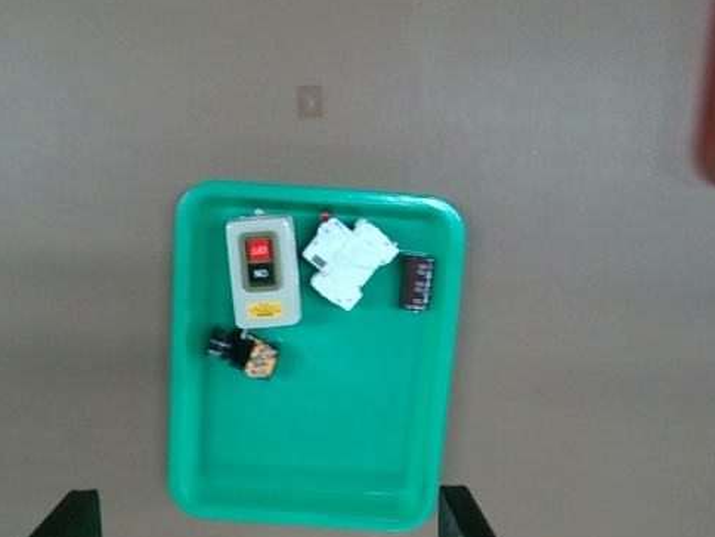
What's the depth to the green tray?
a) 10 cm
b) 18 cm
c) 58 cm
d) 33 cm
c
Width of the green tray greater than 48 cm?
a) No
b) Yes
a
